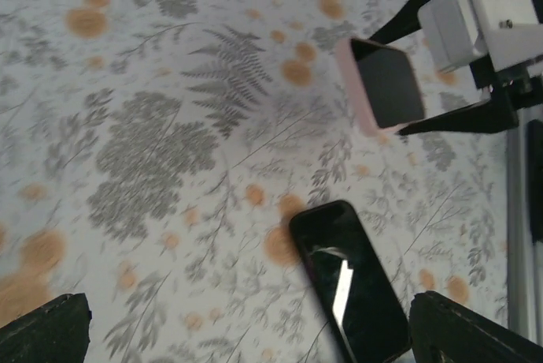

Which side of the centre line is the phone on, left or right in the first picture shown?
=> right
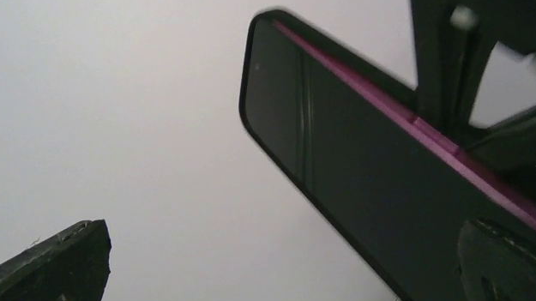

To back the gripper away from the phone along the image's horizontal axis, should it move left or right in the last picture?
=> left
